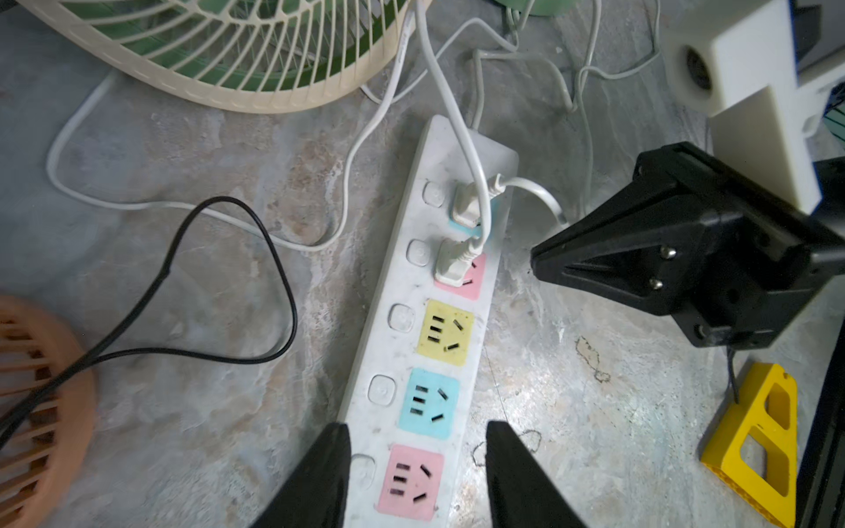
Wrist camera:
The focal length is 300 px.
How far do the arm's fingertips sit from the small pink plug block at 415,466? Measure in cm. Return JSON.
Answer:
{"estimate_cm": 9.9}
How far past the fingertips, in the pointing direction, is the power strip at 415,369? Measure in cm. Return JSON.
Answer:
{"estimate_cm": 7.4}
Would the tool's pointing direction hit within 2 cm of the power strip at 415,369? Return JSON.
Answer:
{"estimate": false}
